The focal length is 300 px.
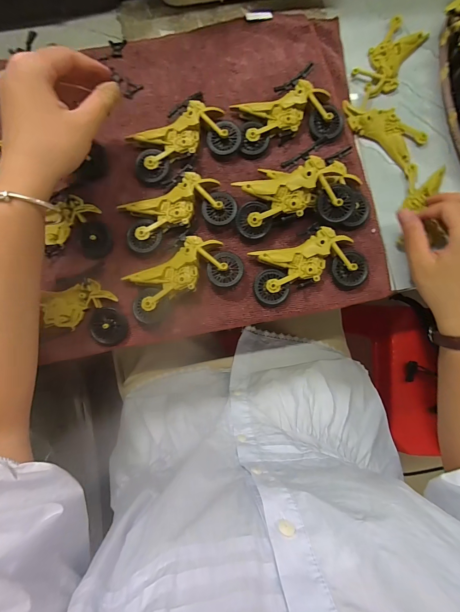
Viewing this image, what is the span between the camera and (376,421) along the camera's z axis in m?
0.448

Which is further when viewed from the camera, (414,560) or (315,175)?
(315,175)

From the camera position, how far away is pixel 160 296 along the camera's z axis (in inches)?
11.58

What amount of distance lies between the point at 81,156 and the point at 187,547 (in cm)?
29.5

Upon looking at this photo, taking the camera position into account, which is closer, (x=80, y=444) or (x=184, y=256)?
(x=184, y=256)

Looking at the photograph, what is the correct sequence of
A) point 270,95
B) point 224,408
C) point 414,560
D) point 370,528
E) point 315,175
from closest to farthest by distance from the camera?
point 414,560, point 370,528, point 315,175, point 270,95, point 224,408

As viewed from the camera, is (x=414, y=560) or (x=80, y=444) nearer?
(x=414, y=560)

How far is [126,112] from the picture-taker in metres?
0.320

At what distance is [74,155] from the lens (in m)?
0.236

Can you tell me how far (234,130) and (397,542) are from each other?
0.370 meters

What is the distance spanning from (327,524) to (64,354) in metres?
0.274

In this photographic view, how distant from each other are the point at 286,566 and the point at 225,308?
207 millimetres

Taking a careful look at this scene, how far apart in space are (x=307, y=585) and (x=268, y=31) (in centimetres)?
50.4

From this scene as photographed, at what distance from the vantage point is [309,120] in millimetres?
324

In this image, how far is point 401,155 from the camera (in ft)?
1.081

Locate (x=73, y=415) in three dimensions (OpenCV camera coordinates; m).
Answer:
(-0.287, 0.200, 0.542)

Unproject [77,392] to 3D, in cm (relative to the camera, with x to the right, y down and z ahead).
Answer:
(-28.7, 16.2, 55.6)

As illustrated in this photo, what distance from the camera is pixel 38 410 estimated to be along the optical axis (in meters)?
0.495

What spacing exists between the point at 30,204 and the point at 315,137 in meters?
0.288

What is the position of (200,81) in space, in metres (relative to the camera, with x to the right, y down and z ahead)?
(-0.033, -0.251, 0.331)

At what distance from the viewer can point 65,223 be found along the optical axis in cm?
31.0

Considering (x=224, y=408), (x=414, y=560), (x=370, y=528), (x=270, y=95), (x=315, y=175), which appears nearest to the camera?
(x=414, y=560)

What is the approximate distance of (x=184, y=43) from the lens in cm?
33.4
